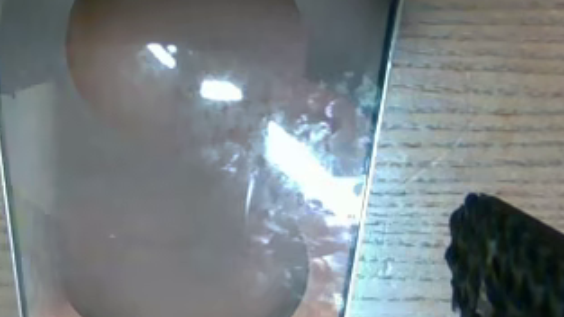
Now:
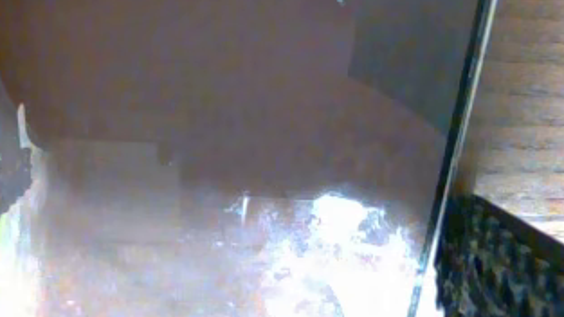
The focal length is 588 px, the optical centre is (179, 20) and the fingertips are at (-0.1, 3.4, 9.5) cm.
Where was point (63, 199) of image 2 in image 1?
[110, 161]
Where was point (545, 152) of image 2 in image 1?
[449, 131]
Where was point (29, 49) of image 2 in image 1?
[89, 59]
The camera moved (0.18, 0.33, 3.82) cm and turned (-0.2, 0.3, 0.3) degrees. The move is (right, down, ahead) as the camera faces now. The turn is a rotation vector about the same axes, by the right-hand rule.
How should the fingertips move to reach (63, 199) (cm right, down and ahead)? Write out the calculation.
Same point in image 1: (110, 161)
Lens distortion: small
With the camera's turn undone = (110, 161) rotated by (0.2, -0.3, -0.3) degrees = (108, 159)
Disparity in x = 108 - 63 = 45 px
Pixels from centre = 108 - 179 = -71 px
Depth = (focal length · move right - pixels from centre · move ahead) / disparity = (588 · 0.18 - (-71) · 3.82) / 45 = (105.84 - (-271.22)) / 45 = 377.06 / 45 = 8.4 cm
Right of the camera = (x - centre x) · depth / focal length = (63 - 179) · 8.4 / 588 = -1.7 cm
Down from the camera = (y - centre y) · depth / focal length = (199 - 20) · 8.4 / 588 = 2.6 cm
From the fingertips = (right, down, depth) - fingertips = (-1.7, 2.6, 8.4) - (-0.1, 3.4, 9.5) = (-1.6, -0.8, -1.1) cm
Between the fingers? maybe
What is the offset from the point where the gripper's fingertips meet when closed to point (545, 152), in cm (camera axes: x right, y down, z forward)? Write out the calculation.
Same point in image 1: (449, 131)
Lens distortion: small
With the camera's turn undone = (449, 131) rotated by (0.2, -0.3, -0.3) degrees = (446, 127)
Disparity in x = 446 - 545 = -99 px
Pixels from centre = 446 - 179 = 267 px
Depth = (focal length · move right - pixels from centre · move ahead) / disparity = (588 · 0.18 - 267 · 3.82) / (-99) = (105.84 - 1019.94) / (-99) = -914.1 / (-99) = 9.2 cm
Right of the camera = (x - centre x) · depth / focal length = (545 - 179) · 9.2 / 588 = 5.7 cm
Down from the camera = (y - centre y) · depth / focal length = (152 - 20) · 9.2 / 588 = 2.1 cm
From the fingertips = (right, down, depth) - fingertips = (5.7, 2.1, 9.2) - (-0.1, 3.4, 9.5) = (5.8, -1.3, -0.3) cm
Between the fingers? no
